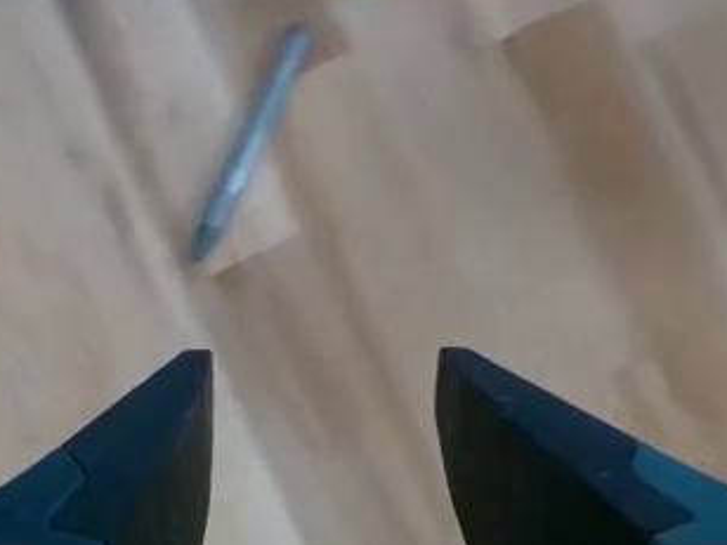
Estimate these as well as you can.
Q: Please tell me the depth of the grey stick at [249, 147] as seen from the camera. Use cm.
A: 25.8 cm.
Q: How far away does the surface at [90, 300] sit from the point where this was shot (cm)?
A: 25.7 cm.
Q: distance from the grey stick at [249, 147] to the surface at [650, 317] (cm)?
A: 14.6 cm.
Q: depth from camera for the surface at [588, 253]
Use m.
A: 0.270 m.
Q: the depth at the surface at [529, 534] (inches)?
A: 3.2 in.
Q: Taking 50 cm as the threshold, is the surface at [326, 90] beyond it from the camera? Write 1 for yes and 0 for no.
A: 0
